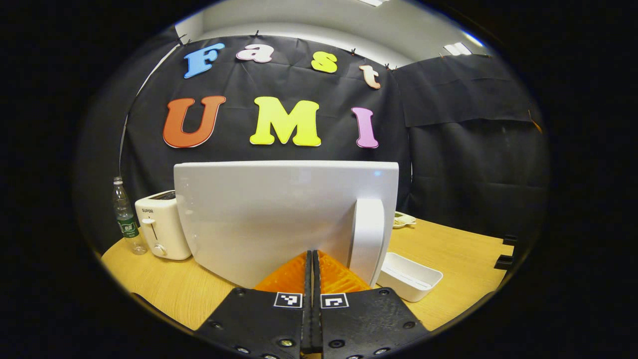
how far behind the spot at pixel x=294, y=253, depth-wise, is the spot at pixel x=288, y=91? roughly 53.6 cm
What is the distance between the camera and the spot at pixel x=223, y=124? roughly 57.0 cm
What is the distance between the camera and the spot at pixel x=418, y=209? roughly 91.0 cm
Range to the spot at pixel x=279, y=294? roughly 6.3 cm
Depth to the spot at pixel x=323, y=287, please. roughly 7.9 cm
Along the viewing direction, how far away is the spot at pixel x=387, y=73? roughly 93.9 cm
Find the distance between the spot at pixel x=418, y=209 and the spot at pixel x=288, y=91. roughly 113.9 cm
